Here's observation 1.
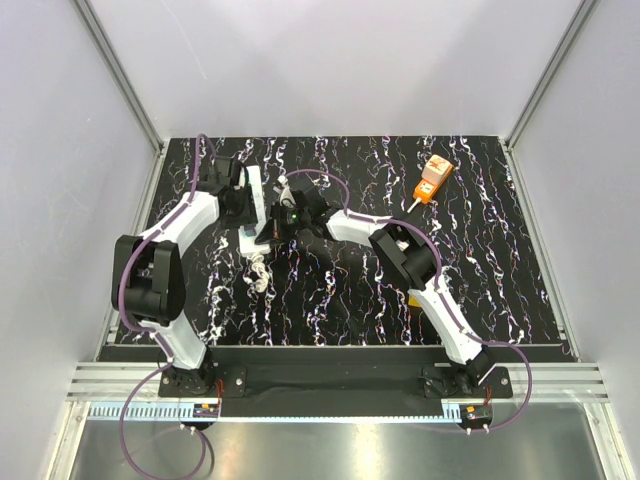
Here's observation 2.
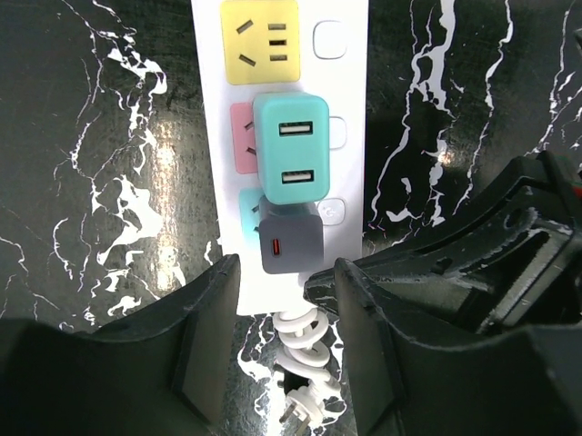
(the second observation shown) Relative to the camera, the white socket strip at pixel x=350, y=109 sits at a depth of 17.2 centimetres.
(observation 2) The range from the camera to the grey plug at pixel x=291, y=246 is 15.6 centimetres.
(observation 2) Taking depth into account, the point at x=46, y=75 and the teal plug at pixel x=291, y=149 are 14.0 centimetres apart.
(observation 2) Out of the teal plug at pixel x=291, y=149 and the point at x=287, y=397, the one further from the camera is the point at x=287, y=397.
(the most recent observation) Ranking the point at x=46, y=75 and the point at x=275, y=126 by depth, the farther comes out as the point at x=46, y=75.
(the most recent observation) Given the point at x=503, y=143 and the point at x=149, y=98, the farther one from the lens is the point at x=503, y=143.
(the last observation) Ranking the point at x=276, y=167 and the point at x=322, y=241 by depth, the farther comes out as the point at x=322, y=241.
